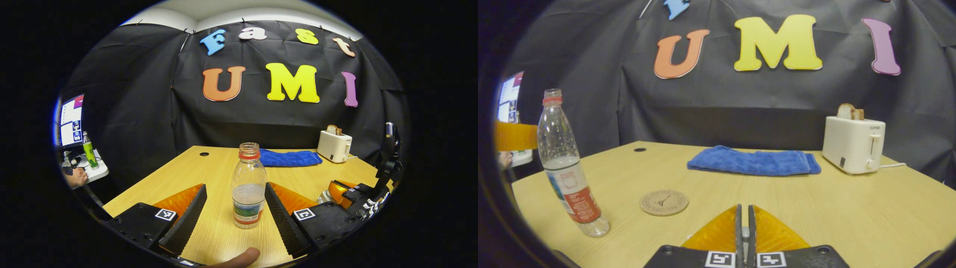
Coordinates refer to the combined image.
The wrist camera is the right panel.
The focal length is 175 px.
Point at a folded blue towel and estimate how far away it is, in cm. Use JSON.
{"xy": [753, 160], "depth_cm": 49.9}
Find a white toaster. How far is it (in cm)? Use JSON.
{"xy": [854, 145], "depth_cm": 39.5}
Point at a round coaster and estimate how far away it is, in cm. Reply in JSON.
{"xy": [664, 202], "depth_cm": 27.3}
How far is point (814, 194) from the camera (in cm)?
32.2
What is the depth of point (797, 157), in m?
0.501
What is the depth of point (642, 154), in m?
0.578
